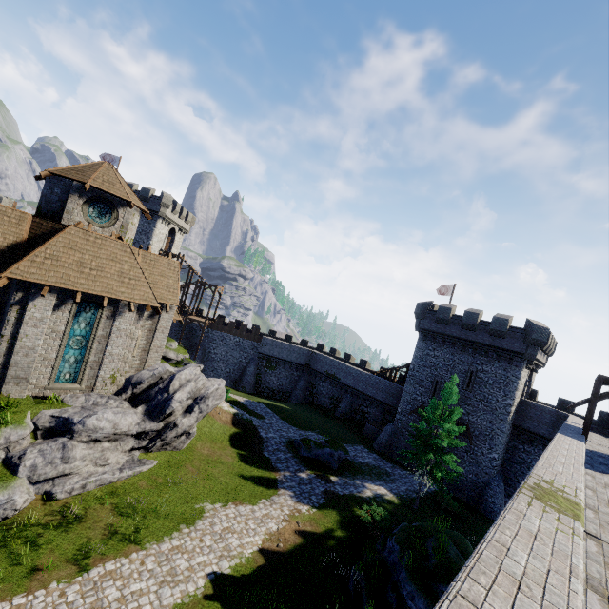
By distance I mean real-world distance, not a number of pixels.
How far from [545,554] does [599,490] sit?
1051 centimetres

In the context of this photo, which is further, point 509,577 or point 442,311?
point 442,311

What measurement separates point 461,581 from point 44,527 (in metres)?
17.3

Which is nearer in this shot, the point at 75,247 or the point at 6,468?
the point at 6,468

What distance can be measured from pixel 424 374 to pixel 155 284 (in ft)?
89.6

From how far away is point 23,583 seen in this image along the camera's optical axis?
10922mm

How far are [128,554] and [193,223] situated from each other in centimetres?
4971

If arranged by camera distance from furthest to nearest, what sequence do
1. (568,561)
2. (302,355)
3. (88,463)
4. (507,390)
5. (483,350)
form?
(302,355) → (483,350) → (507,390) → (88,463) → (568,561)

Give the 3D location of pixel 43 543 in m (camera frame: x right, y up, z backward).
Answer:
(-10.60, -9.71, -12.36)

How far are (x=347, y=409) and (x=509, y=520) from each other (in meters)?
38.0

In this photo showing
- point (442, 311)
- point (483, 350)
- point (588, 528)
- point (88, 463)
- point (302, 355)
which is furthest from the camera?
point (302, 355)

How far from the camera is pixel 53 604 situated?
10.6 m

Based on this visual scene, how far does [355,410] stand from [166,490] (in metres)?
28.2

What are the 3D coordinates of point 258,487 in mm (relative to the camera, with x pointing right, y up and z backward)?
(-3131, -12426, -20656)

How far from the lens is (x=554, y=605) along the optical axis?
313 cm

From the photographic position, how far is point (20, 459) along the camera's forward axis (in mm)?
13344

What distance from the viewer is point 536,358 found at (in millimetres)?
27688

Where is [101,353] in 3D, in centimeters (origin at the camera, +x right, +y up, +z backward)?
(-1172, -283, -1756)

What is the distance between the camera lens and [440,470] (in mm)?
22031

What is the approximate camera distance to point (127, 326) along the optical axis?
18047mm

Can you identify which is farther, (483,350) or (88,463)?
(483,350)

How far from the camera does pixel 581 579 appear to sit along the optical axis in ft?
12.4

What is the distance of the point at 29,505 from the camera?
1338 centimetres
